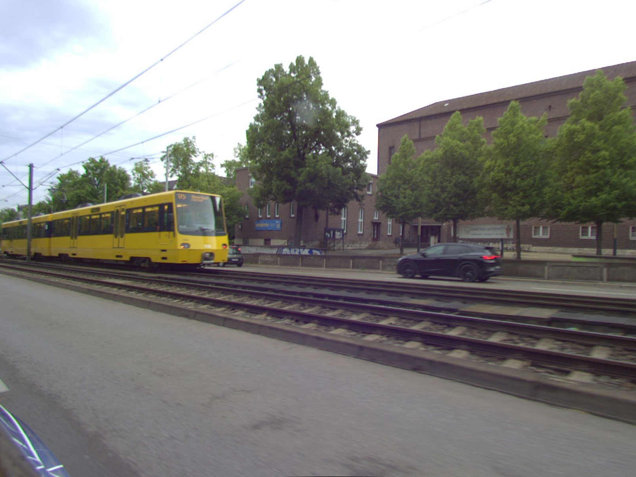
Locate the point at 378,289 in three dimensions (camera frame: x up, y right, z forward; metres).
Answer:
(-1.49, 1.83, 11.82)

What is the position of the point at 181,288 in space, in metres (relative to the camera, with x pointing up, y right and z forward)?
(-1.56, -4.38, 12.98)

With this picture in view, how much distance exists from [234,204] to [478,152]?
20855 millimetres

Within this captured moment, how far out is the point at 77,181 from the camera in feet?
221

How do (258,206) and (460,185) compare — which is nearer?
(460,185)

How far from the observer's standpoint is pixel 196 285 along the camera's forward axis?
1380cm

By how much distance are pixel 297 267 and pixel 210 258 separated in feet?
35.8

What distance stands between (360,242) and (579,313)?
36.5 m

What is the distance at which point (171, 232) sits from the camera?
16.6 meters

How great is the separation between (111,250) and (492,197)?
76.9 ft

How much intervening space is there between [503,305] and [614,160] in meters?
19.7

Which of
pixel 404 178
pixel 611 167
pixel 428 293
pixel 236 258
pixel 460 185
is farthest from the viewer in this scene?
pixel 404 178

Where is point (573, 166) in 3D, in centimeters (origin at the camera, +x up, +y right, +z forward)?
(420, 1524, 2295)

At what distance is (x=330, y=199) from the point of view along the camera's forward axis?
1175 inches

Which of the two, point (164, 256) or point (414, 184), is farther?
point (414, 184)

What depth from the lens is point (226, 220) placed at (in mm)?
18262

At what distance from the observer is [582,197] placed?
2209cm

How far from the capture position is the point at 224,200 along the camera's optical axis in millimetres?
17451

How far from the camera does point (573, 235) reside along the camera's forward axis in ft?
129

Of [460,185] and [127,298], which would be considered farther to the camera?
[460,185]

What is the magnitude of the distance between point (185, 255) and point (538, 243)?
38.6 metres

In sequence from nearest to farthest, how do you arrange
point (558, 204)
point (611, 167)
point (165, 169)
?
point (611, 167)
point (558, 204)
point (165, 169)

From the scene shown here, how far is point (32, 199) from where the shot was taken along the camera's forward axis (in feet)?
105
